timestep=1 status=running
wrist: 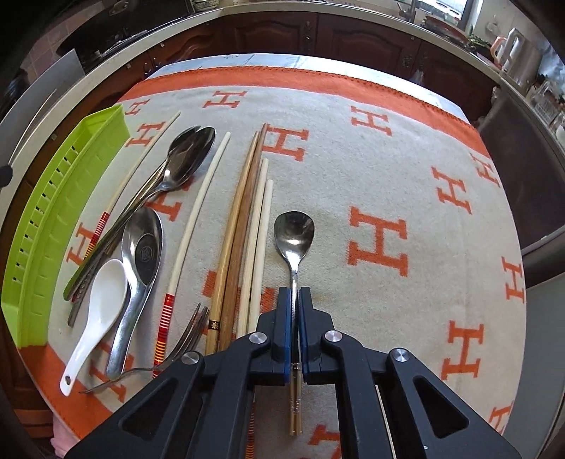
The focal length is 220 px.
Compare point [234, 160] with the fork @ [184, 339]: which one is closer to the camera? The fork @ [184, 339]
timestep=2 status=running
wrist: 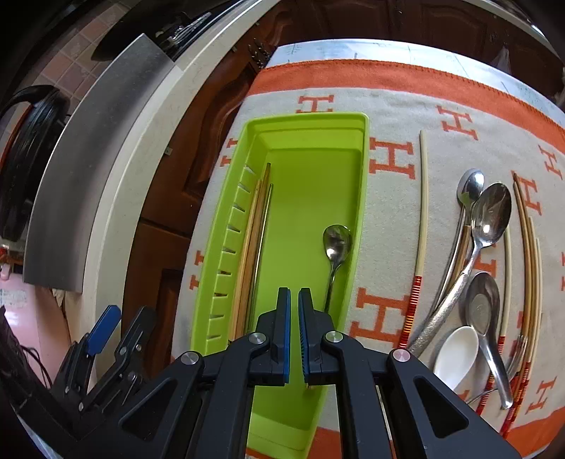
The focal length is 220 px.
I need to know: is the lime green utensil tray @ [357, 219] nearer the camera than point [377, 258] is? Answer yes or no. Yes
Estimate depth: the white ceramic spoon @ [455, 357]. 12.4 centimetres
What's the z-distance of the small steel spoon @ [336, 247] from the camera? 17.2 centimetres
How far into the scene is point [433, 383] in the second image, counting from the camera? 4.5 centimetres
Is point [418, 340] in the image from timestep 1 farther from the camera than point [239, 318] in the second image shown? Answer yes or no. No
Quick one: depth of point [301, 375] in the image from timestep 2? 16.6 centimetres
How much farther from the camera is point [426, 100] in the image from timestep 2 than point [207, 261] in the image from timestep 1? 4.6 centimetres
